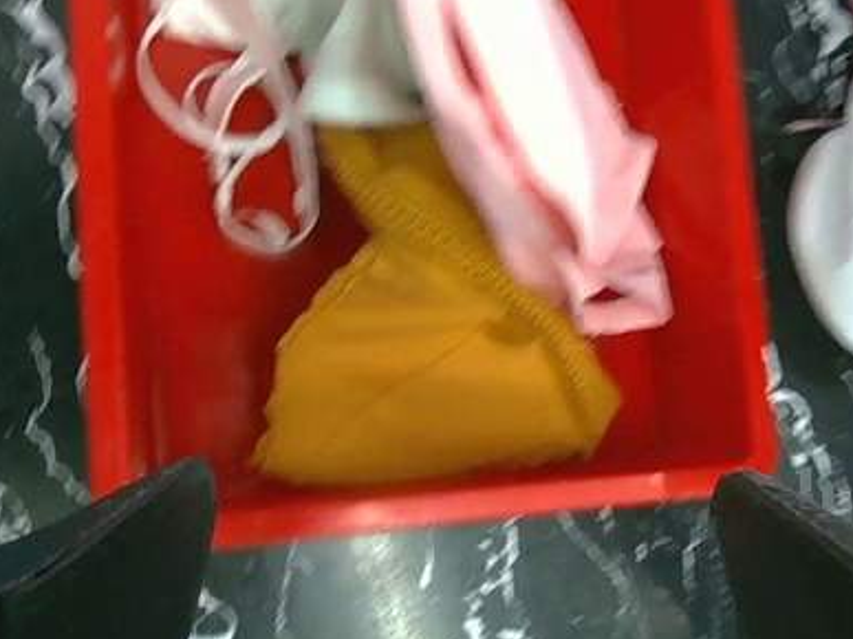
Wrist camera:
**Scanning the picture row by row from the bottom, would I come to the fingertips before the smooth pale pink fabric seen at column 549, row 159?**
Yes.

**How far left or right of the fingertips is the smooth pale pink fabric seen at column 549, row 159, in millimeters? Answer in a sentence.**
The sideways correction needed to align the end effector with the smooth pale pink fabric seen at column 549, row 159 is 27mm right.

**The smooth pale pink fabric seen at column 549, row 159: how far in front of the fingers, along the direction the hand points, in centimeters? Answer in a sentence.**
Depth-wise, along the approach, the smooth pale pink fabric seen at column 549, row 159 lies in front of the fingers by 20.0cm.

